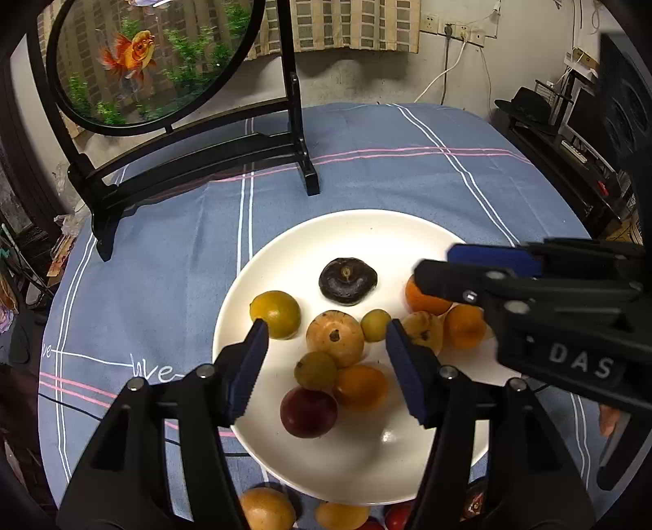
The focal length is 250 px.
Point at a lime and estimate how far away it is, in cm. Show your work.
Position in the image: (275, 314)
Opposite edges: (257, 295), (297, 331)
Apparent size = sqrt((297 - 257)^2 + (331 - 295)^2) = 54 px
Actual size: about 4.1 cm
Depth = focal length * actual size / apparent size = 250 * 4.1 / 54 = 19.0 cm
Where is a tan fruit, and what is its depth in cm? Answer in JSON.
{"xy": [335, 337], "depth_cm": 17.3}
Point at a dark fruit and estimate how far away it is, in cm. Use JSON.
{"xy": [347, 280], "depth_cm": 20.6}
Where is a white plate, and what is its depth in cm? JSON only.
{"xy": [367, 237], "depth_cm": 24.4}
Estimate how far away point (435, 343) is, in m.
0.166
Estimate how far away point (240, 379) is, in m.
0.076
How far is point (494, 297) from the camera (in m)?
0.066
